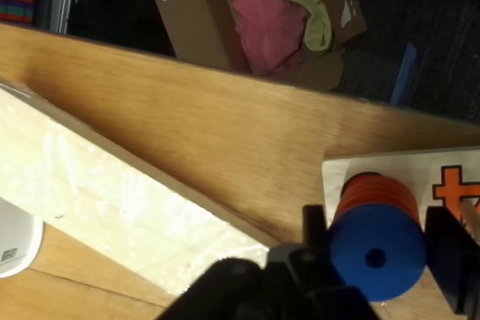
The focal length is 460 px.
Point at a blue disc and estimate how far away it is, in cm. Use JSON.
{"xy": [376, 245], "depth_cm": 15.9}
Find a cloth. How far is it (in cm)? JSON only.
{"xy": [271, 19], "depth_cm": 101.4}
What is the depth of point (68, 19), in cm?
108.5
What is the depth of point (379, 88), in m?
1.050
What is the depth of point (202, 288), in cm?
11.0
